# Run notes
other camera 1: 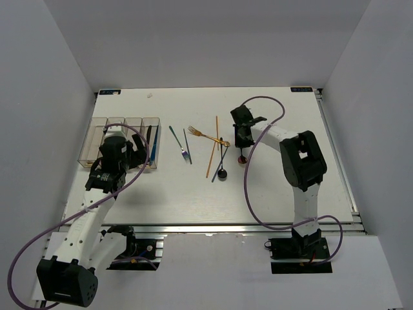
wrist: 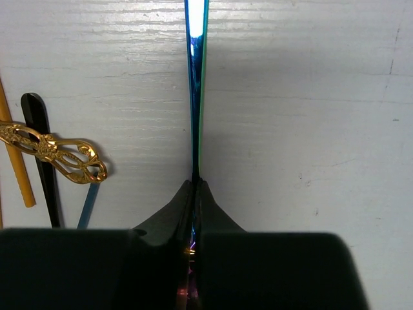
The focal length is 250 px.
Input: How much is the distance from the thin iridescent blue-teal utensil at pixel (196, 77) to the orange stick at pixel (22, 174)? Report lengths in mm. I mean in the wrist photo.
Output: 113 mm.
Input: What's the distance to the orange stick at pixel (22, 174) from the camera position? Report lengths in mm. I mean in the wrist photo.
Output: 143 mm.
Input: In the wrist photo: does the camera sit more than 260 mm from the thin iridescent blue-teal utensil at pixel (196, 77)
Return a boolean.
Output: False
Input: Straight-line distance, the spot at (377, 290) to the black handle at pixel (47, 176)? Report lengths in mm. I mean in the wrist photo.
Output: 238 mm.
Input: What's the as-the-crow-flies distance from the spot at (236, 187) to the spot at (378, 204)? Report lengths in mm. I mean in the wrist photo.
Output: 91 mm.
